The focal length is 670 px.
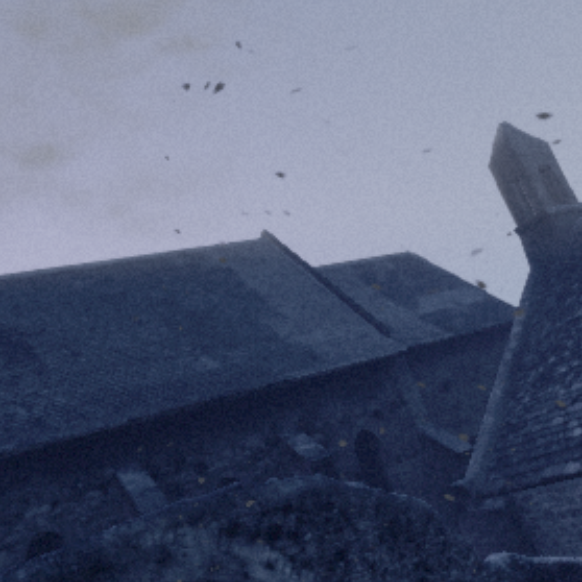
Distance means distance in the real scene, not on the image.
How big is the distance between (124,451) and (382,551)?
6449 millimetres

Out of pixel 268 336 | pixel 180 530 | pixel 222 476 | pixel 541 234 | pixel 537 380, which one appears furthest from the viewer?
pixel 541 234

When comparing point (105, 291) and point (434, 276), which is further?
point (434, 276)

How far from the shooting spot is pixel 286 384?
56.2ft

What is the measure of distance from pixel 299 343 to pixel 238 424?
3.54 metres

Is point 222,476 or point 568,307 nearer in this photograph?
point 222,476

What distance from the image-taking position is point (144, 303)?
1970 centimetres

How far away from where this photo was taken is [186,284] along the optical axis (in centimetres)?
2103

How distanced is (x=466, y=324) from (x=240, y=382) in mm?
8781

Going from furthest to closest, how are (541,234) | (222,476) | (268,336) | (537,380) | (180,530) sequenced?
(541,234) > (268,336) > (537,380) > (222,476) > (180,530)

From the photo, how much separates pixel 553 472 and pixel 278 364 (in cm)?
725

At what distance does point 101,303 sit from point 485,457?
451 inches

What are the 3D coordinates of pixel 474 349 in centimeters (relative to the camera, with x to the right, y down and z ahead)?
(589, 199, 2185)

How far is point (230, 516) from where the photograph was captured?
35.7 ft

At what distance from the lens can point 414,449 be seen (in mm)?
18631

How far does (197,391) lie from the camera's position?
16.4 m

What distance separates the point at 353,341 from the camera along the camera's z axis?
1971 centimetres

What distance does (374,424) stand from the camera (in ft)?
60.3

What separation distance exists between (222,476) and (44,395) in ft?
15.2

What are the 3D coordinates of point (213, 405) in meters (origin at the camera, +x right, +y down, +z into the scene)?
(-1.96, 2.93, 16.45)

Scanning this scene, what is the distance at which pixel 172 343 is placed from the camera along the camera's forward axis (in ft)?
59.5

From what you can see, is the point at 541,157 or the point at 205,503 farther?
the point at 541,157

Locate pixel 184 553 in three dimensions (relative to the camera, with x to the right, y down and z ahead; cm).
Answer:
(-173, 426, 1037)
